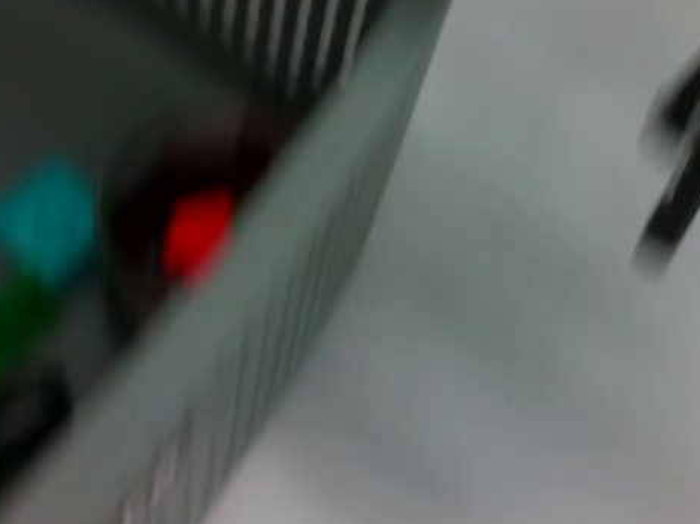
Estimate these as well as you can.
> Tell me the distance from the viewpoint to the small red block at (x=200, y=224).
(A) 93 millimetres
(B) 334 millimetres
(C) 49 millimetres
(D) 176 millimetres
(B)
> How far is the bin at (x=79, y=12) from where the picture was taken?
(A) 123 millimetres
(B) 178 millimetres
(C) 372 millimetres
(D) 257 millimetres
(C)
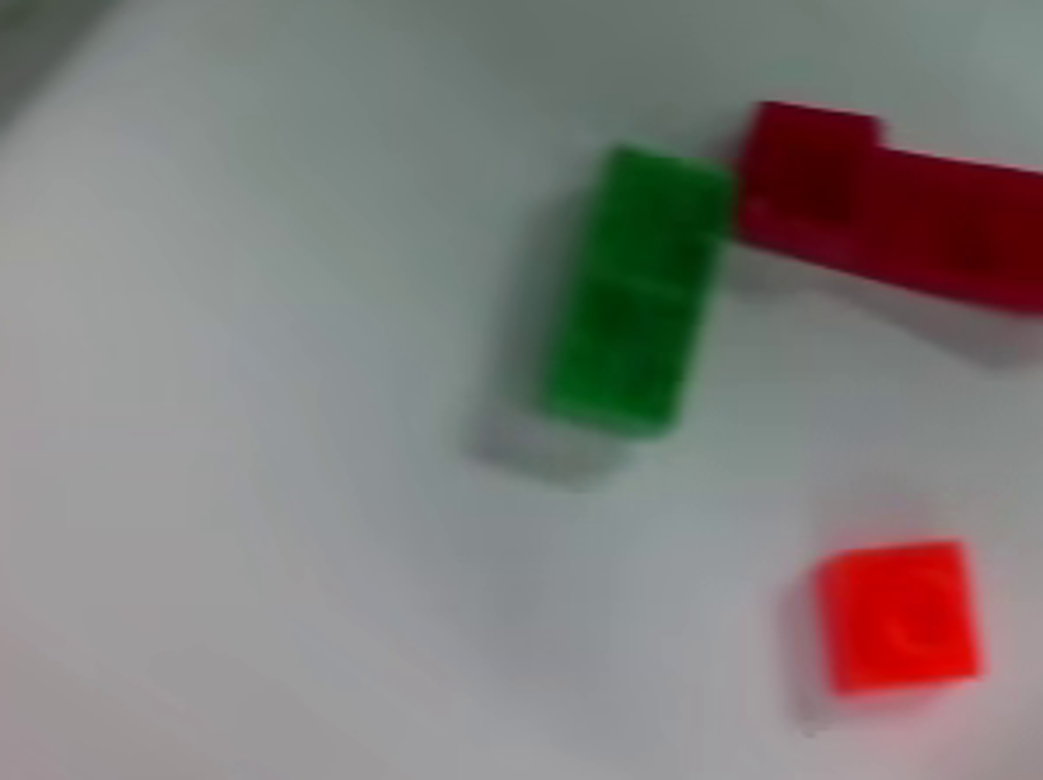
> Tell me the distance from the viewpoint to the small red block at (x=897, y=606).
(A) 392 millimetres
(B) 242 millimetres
(B)
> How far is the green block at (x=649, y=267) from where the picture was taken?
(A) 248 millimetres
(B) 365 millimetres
(A)
